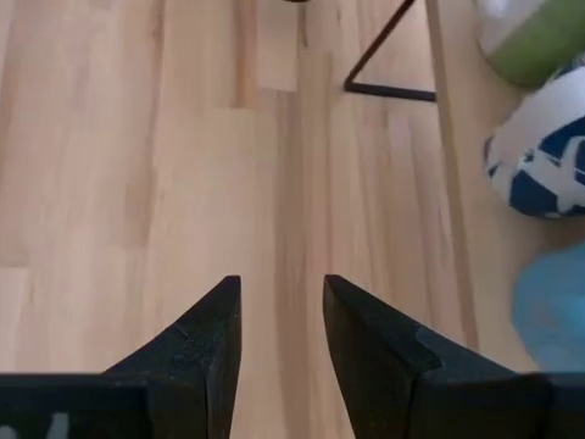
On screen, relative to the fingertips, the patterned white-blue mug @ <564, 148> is higher.
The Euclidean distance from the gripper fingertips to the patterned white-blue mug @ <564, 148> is 16 centimetres.
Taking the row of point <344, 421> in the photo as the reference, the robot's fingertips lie above it.
